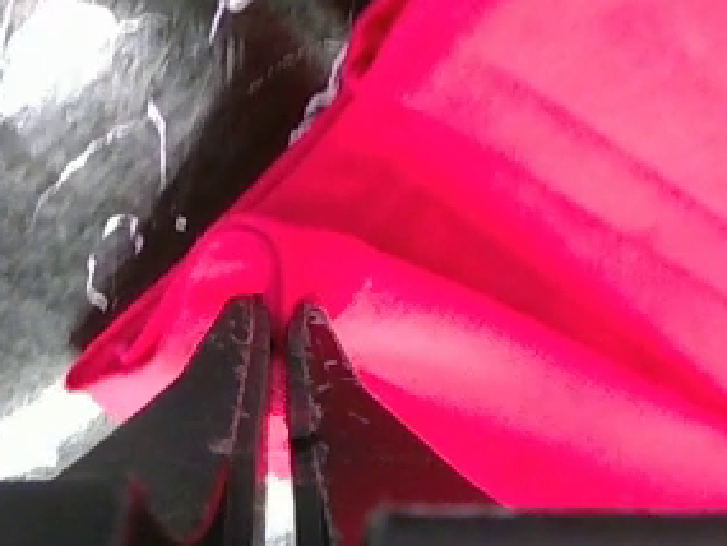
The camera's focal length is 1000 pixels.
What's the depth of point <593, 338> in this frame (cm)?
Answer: around 20.7 centimetres
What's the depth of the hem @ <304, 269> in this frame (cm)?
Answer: around 17.3 centimetres
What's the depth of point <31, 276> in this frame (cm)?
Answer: around 18.5 centimetres
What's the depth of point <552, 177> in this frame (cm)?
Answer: around 18.2 centimetres
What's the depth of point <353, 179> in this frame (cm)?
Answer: around 17.6 centimetres
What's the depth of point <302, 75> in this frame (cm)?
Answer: around 16.5 centimetres
